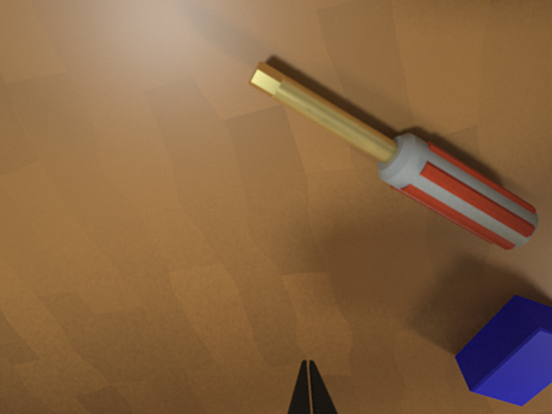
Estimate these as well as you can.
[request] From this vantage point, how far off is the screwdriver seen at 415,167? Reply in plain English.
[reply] Estimated at 0.145 m.
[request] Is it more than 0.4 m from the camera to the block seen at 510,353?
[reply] no
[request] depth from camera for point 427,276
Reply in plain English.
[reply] Approximately 0.200 m.
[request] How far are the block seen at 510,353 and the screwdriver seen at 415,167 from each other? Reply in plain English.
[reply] That's roughly 0.121 m.
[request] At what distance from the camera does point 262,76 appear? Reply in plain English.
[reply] I'd say 0.136 m.
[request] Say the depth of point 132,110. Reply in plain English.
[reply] Its depth is about 0.159 m.
